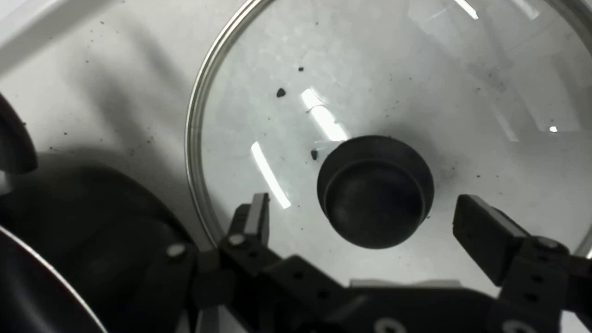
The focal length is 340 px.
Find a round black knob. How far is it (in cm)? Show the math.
Position in the image: (375, 184)
Edge pixels: (334, 149), (415, 230)
Size in the image = sqrt((415 - 334)^2 + (230 - 149)^2) = 115 px
Real size: about 5.5 cm
Depth = focal length * real size / size in the image = 340 * 5.5 / 115 = 16.3 cm
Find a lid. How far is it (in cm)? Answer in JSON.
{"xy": [455, 77], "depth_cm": 18.4}
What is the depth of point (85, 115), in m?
0.253
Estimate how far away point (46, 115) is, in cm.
26.2
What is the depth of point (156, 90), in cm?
23.4
